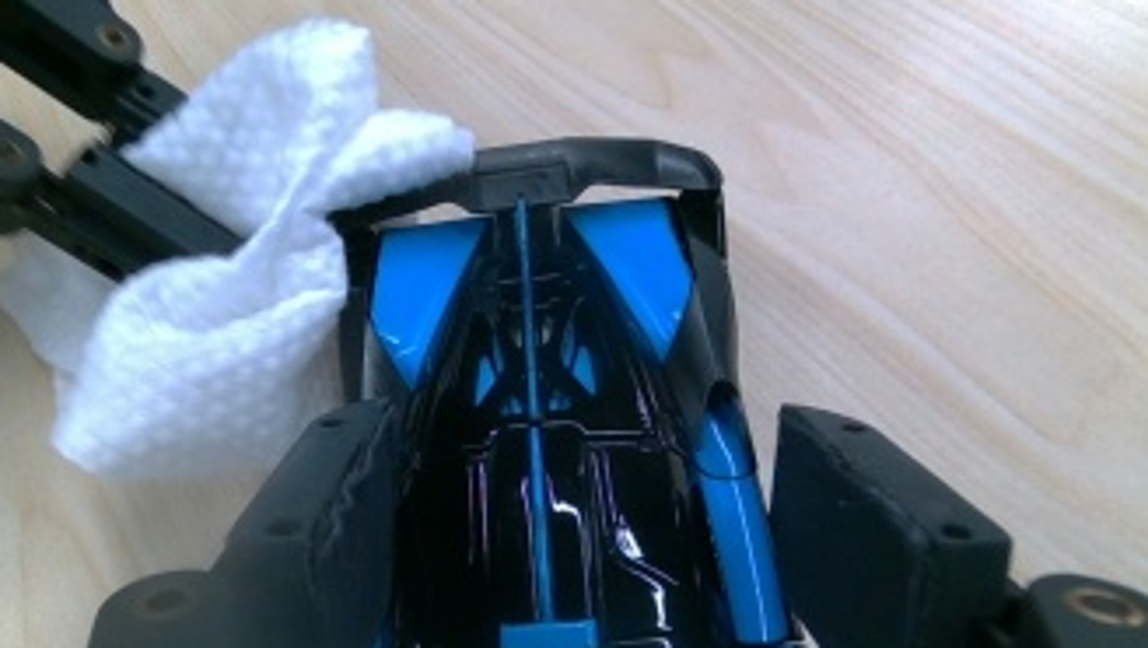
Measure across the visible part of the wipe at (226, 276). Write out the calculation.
Physical size ≈ 7.4 cm
Edges: (57, 446), (394, 109)
Size in pixels = sqrt((394 - 57)^2 + (446 - 109)^2) = 477 px
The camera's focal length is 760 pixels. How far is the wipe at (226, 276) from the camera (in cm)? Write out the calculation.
Distance = focal length * physical size / size in pixels = 760 * 7.4 / 477 = 11.8 cm
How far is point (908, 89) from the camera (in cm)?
18.5
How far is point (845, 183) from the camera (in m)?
0.171
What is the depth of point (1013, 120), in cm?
17.6
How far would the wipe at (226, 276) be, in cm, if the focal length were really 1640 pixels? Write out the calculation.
Distance = focal length * physical size / size in pixels = 1640 * 7.4 / 477 = 25.4 cm
